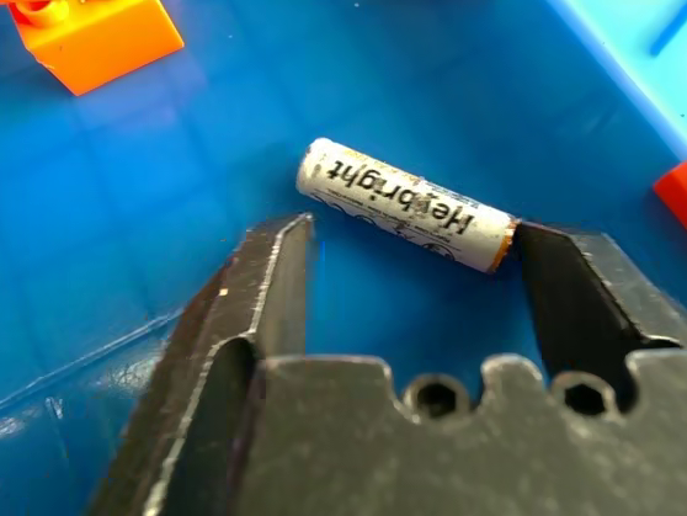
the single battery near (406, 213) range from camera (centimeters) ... 10
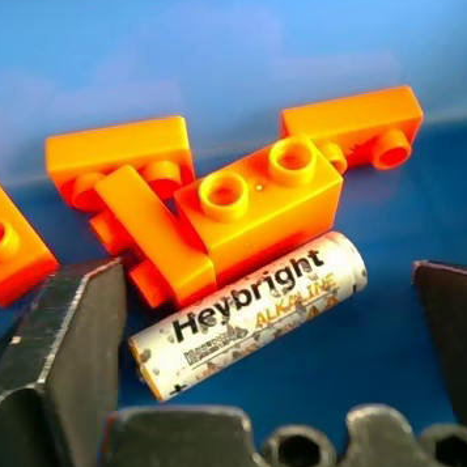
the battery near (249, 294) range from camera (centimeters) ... 10
